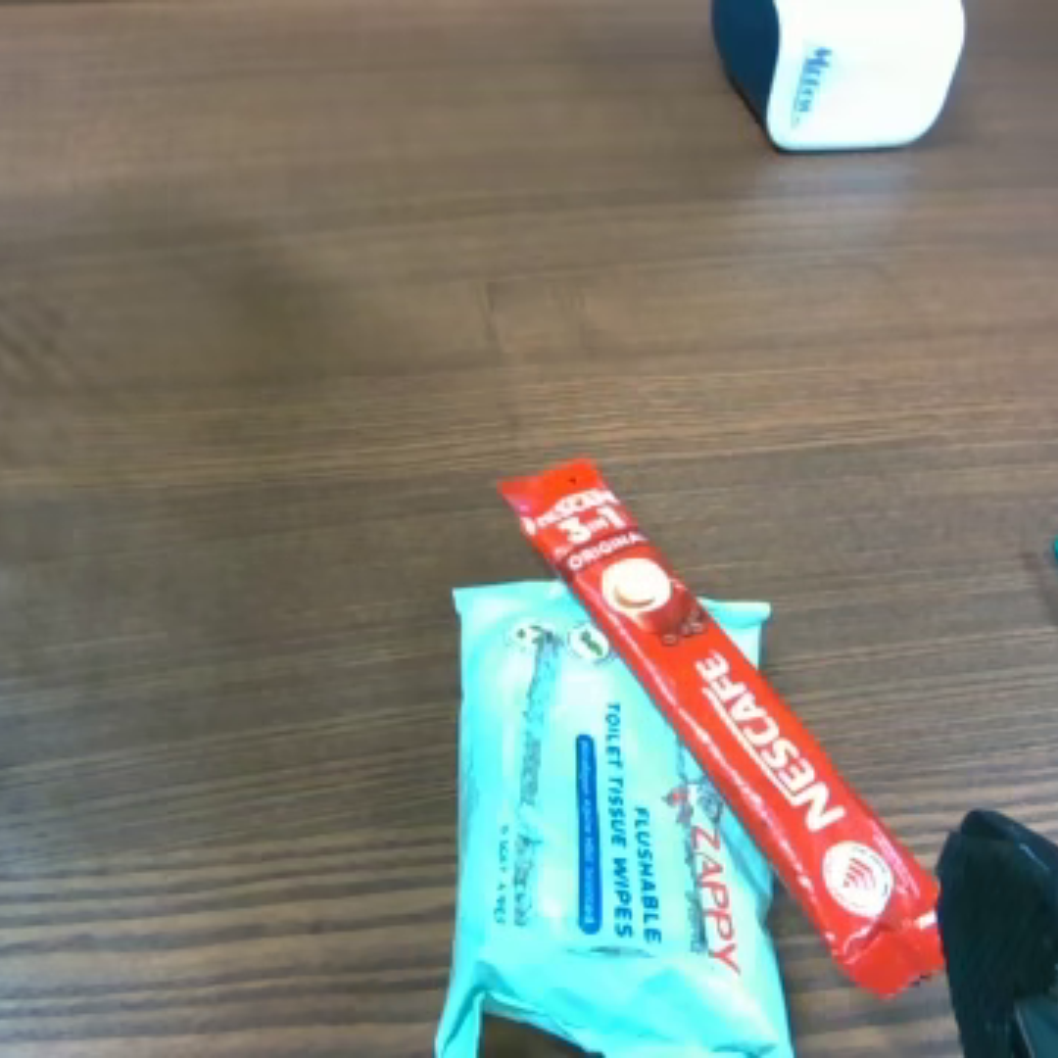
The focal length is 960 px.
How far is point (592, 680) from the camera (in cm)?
23.5
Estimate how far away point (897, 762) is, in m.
0.254
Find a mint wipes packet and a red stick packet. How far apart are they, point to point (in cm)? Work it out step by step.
Mint wipes packet: at (615, 953), depth ~ 18.8 cm
Red stick packet: at (850, 871), depth ~ 20.0 cm
Gap in the image plane ~ 5.3 cm
Depth gap = 20.0 - 18.8 = 1.2 cm
Total distance = sqrt(gap in the image plane**2 + depth gap**2) = sqrt(5.3**2 + 1.2**2) = 5.4 cm
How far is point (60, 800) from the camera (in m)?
0.240
